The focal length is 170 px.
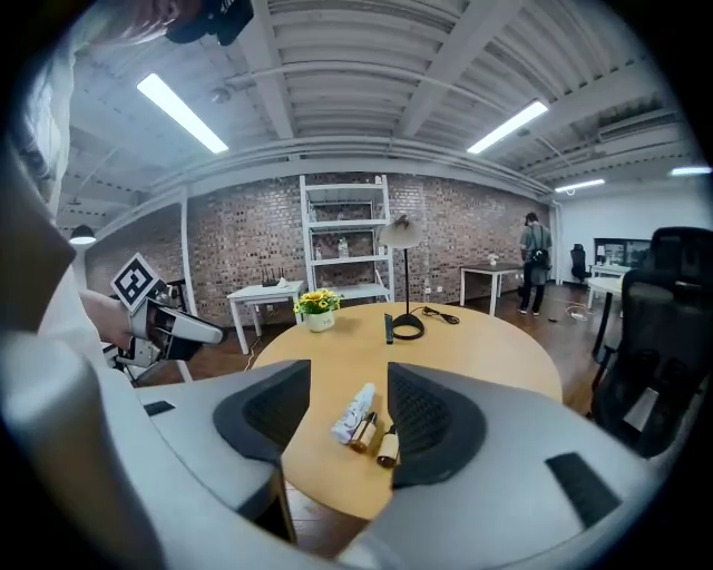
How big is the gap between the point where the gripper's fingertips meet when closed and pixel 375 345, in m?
0.514

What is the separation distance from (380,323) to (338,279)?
1.856m

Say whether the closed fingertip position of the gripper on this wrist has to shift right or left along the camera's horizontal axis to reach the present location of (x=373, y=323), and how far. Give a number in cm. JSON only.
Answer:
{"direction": "right", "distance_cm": 10.4}

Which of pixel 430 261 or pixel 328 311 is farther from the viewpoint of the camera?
pixel 430 261

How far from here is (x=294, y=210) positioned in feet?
7.828

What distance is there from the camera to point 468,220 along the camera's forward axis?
2769 millimetres

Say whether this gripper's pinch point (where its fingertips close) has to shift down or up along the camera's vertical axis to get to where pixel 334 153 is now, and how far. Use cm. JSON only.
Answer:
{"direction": "up", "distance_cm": 187.1}

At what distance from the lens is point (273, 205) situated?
91.60 inches

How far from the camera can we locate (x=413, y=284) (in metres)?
2.756

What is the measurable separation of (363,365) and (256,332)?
239.0 centimetres

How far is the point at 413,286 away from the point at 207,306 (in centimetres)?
358.0

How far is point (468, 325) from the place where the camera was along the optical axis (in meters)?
0.622

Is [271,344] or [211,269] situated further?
[211,269]

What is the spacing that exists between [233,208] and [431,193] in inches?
131.15

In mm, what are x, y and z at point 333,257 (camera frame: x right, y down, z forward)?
(-295, -322, 2525)

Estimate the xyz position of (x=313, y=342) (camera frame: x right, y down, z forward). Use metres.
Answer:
(-0.156, 0.251, 0.631)

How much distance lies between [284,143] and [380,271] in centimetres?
227.7

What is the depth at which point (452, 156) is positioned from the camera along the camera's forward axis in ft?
7.201

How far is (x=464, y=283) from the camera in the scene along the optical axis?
9.172 ft

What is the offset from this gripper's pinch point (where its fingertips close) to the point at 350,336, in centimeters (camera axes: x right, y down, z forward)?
(-0.4, 18.2, 55.4)

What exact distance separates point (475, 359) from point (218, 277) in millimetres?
3217

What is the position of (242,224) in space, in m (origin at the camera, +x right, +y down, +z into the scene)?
(-1.732, -0.854, 2.293)

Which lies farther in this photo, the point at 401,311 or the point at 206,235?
the point at 206,235

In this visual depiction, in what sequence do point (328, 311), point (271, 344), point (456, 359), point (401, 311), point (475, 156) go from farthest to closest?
point (475, 156), point (401, 311), point (328, 311), point (271, 344), point (456, 359)

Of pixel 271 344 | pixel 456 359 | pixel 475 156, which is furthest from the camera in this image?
pixel 475 156

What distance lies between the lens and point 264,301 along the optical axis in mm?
1781

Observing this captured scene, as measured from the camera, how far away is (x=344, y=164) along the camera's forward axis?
2.362 meters
